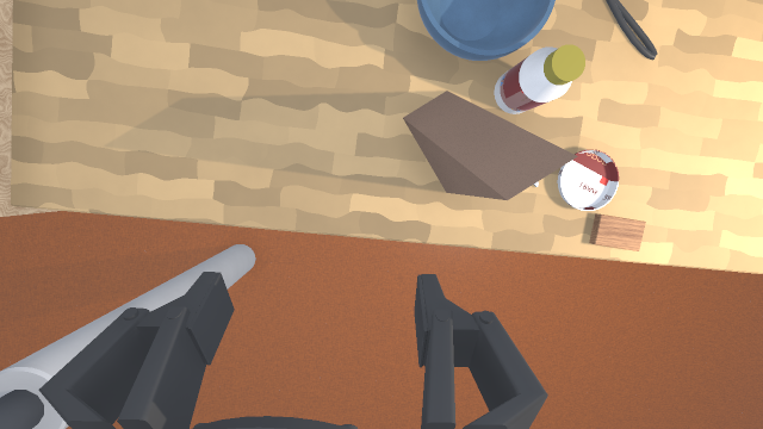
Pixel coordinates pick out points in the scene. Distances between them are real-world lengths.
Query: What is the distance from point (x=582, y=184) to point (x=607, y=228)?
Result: approximately 5.9 cm
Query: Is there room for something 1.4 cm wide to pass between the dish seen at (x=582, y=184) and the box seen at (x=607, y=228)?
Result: no
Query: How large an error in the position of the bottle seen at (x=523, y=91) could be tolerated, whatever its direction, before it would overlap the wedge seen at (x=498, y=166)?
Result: approximately 4.2 cm
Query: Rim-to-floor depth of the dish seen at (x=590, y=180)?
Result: approximately 0.9 cm
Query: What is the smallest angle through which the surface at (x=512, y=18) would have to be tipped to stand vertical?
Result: approximately 49 deg
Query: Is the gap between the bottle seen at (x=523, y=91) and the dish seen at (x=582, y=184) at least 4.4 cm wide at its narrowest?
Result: yes
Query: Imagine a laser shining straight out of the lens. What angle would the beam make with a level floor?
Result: approximately 83 deg
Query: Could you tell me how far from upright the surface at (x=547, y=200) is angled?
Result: approximately 90 deg
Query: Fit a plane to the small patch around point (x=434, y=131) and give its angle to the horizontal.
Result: approximately 58 deg
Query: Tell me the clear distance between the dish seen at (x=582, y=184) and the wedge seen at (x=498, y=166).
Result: approximately 8.0 cm
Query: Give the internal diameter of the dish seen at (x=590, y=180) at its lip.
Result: approximately 6.8 cm
